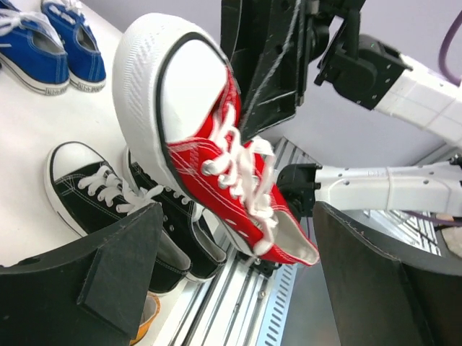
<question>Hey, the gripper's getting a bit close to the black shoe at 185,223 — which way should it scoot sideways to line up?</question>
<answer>Left.</answer>
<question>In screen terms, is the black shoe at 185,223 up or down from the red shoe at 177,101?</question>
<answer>Down.</answer>
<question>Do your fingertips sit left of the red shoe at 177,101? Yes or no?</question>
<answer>No.</answer>
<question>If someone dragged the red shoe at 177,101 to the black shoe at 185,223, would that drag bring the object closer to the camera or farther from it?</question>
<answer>Farther.</answer>
